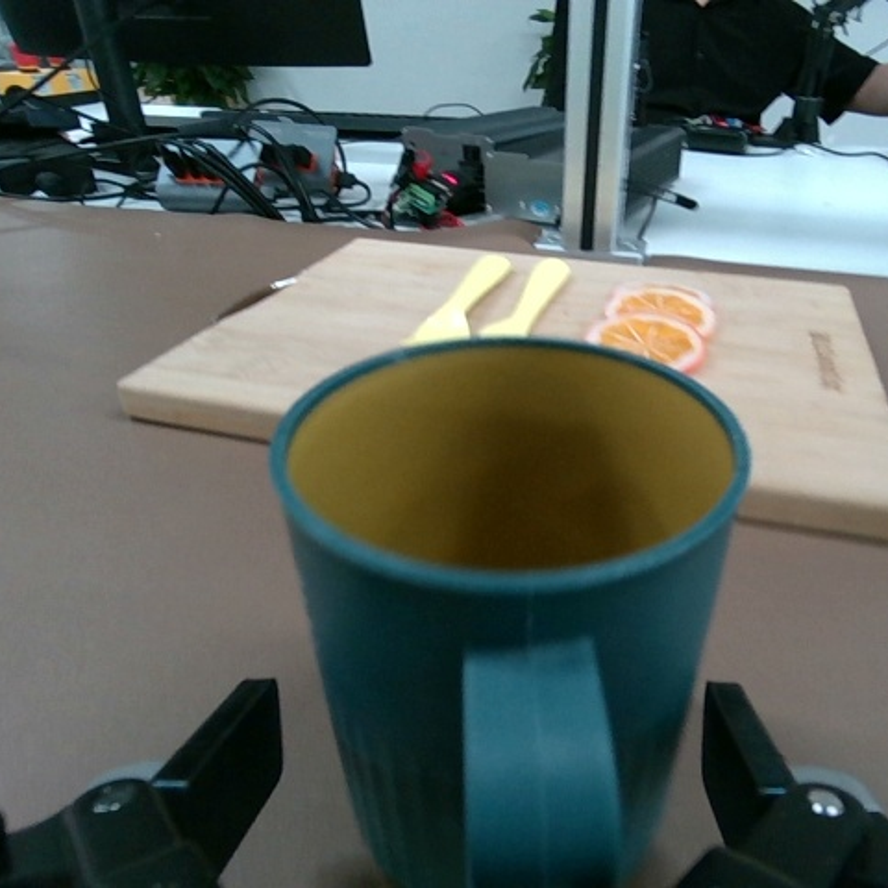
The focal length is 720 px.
- For alignment with the cutting board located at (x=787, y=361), how should the TCP move across and up or down in its own frame?
A. right: 13.1 cm, up: 9.0 cm
B. left: 13.1 cm, up: 9.0 cm
C. left: 13.1 cm, down: 9.0 cm
D. right: 13.1 cm, down: 9.0 cm
- A.
- Advance the TCP 30 cm along its approach direction: would it remain short of the cutting board?
A. Yes
B. No
- B.
- Along the approach direction, how far must the gripper still advance to reach the cup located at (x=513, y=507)?
- 0.6 cm
- In the picture from the camera on the wrist, what's the up/down difference between the cup and the gripper's direction line?
A. up: 4.9 cm
B. down: 4.9 cm
- A.
